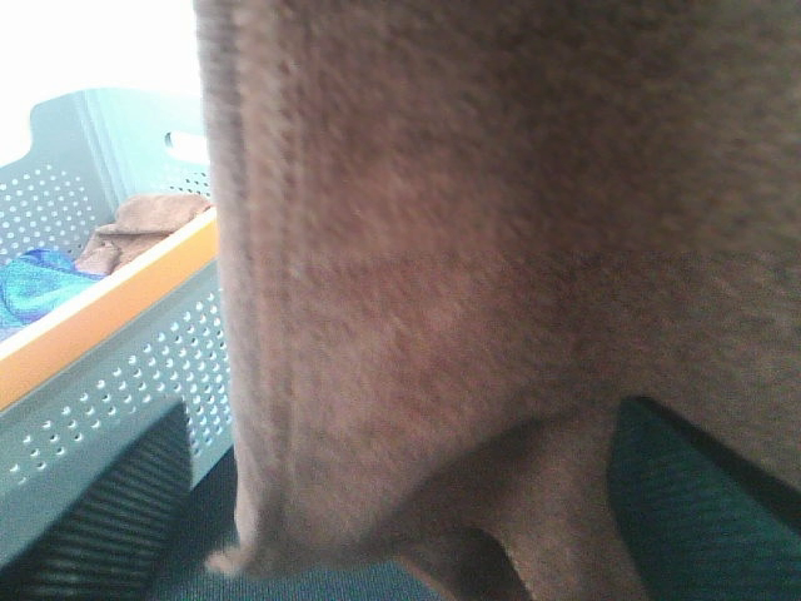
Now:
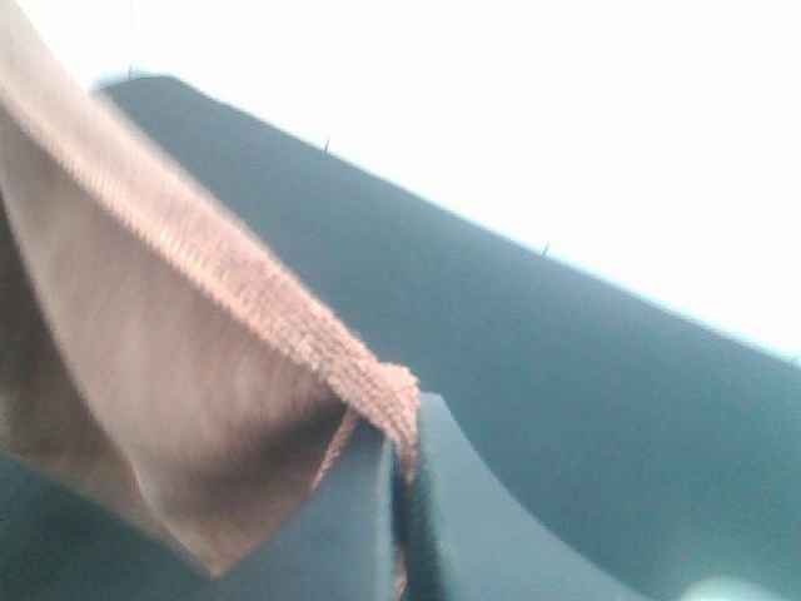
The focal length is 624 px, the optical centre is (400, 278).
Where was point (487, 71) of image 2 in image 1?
out of view
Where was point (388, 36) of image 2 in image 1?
out of view
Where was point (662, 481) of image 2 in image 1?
out of view
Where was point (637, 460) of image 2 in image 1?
out of view
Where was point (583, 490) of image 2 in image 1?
out of view
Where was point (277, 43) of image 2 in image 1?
out of view
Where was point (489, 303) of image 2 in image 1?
out of view
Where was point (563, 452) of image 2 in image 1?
out of view
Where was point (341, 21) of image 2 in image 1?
out of view
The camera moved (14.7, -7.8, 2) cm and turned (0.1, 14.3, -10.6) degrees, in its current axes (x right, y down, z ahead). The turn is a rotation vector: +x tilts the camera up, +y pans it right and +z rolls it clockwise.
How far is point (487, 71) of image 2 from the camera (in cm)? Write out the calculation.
In image 1: out of view, so can't triangulate
Estimated depth ≈ 66.9 cm
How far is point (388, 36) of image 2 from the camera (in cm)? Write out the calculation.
In image 1: out of view, so can't triangulate
Estimated depth ≈ 70.2 cm
